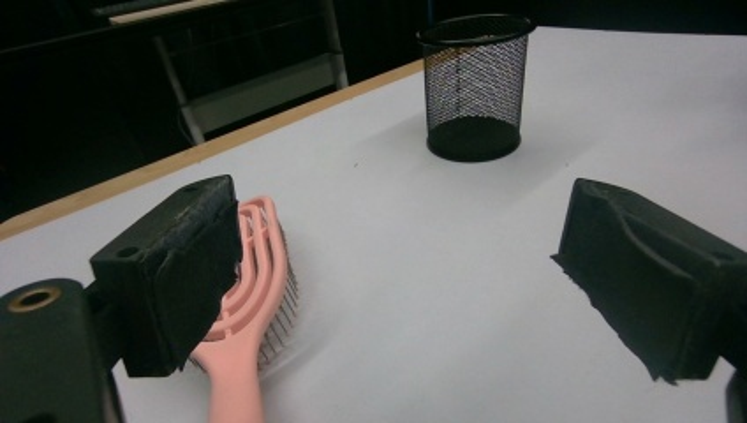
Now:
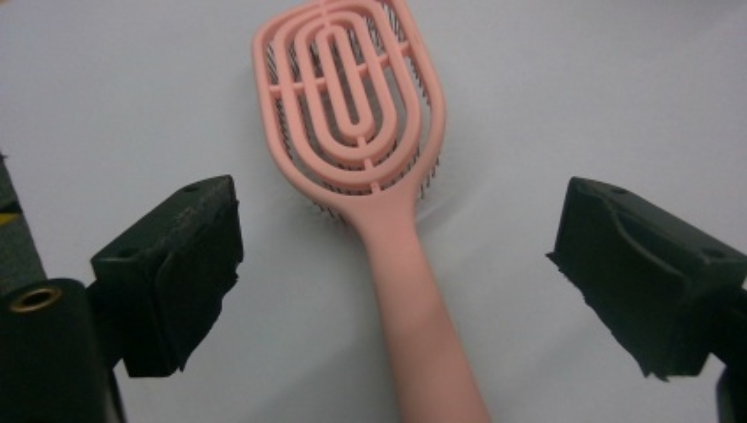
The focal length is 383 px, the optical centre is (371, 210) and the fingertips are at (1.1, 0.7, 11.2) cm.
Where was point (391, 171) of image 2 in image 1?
[242, 319]
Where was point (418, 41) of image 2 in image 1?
[272, 226]
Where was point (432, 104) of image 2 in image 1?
[274, 266]
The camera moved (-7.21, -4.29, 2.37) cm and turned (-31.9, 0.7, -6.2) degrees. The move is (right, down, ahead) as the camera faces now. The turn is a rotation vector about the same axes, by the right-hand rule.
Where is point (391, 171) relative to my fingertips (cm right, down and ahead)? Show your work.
Same point in image 1: (242, 319)
Lens distortion: small
With the camera's turn undone = (242, 319) rotated by (31.9, -0.7, 6.2) degrees = (236, 85)
Shift in x = 236 − 391 = -155 px
Pixels from centre = 236 − 371 = -135 px
Depth = (focal length × move right − pixels from centre × move ahead) ÷ shift = (383 × (-7.21) − (-135) × 2.37) ÷ (-155) = (-2761.43 − (-319.95)) ÷ (-155) = -2441.48 ÷ (-155) = 15.8 cm
Right of the camera = (x − centre x) × depth ÷ focal length = (391 − 371) × 15.8 ÷ 383 = 0.8 cm
Down from the camera = (y − centre y) × depth ÷ focal length = (171 − 210) × 15.8 ÷ 383 = -1.6 cm
Offset = (right, down, depth) − fingertips = (0.8, -1.6, 15.8) − (1.1, 0.7, 11.2) = (-0.3, -2.3, 4.6) cm
Between the fingers? no
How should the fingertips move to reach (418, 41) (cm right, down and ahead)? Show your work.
Same point in image 1: (272, 226)
Lens distortion: small
With the camera's turn undone = (272, 226) rotated by (31.9, -0.7, 6.2) degrees = (263, -21)
Shift in x = 263 − 418 = -155 px
Pixels from centre = 263 − 371 = -108 px
Depth = (focal length × move right − pixels from centre × move ahead) ÷ shift = (383 × (-7.21) − (-108) × 2.37) ÷ (-155) = (-2761.43 − (-255.96)) ÷ (-155) = -2505.47 ÷ (-155) = 16.2 cm
Right of the camera = (x − centre x) × depth ÷ focal length = (418 − 371) × 16.2 ÷ 383 = 2.0 cm
Down from the camera = (y − centre y) × depth ÷ focal length = (41 − 210) × 16.2 ÷ 383 = -7.1 cm
Offset = (right, down, depth) − fingertips = (2.0, -7.1, 16.2) − (1.1, 0.7, 11.2) = (0.9, -7.8, 5.0) cm
Between the fingers? no
